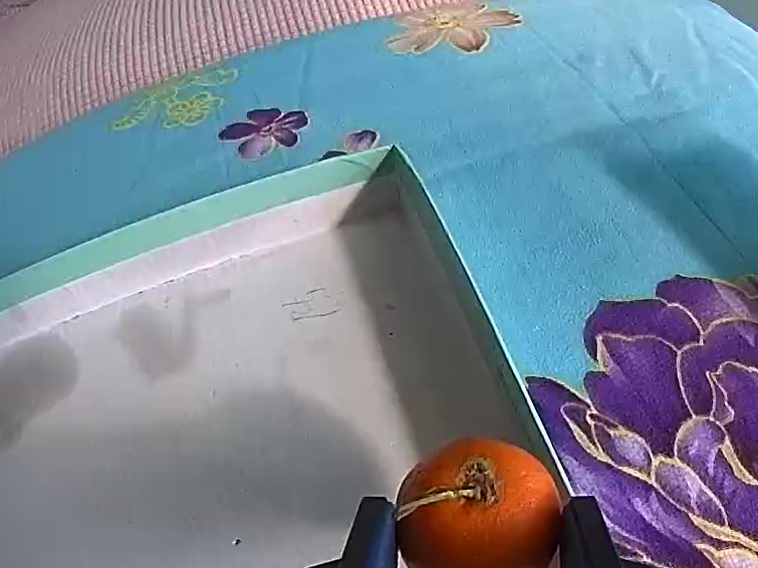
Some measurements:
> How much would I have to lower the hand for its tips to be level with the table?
about 3.5 cm
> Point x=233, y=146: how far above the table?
about 0.0 cm
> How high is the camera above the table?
about 16.2 cm
